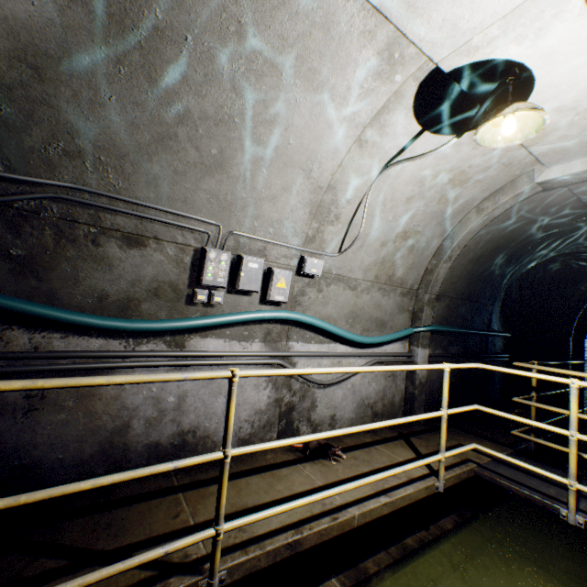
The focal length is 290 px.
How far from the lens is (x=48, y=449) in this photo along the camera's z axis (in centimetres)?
243

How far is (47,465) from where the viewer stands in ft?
7.95

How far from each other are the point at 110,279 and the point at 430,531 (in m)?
4.38

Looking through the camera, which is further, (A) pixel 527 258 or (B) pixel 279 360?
(A) pixel 527 258

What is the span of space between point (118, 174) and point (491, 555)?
5709mm

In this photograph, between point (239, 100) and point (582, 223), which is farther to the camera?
point (582, 223)

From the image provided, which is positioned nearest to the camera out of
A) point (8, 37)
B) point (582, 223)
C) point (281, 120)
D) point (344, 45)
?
point (8, 37)

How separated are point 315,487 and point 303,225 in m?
2.80

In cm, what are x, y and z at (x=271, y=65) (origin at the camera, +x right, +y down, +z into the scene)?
(-17, -183, 236)

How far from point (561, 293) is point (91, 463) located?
1161 cm

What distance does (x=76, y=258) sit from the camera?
2.49 metres

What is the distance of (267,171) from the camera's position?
9.93 feet

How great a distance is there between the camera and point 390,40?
7.53 feet

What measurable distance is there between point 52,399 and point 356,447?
333 centimetres

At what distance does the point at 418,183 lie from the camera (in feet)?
12.4

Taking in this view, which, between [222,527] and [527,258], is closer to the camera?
[222,527]

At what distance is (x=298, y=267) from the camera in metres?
3.72

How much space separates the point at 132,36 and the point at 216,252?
1.71m

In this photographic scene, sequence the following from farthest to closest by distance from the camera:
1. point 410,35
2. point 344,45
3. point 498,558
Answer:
point 498,558
point 344,45
point 410,35

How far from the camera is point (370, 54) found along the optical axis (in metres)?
2.38

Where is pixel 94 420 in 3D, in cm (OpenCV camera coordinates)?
(-177, 113, 262)

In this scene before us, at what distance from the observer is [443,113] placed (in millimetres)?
2963

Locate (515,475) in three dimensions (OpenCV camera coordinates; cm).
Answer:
(263, 215, 347)
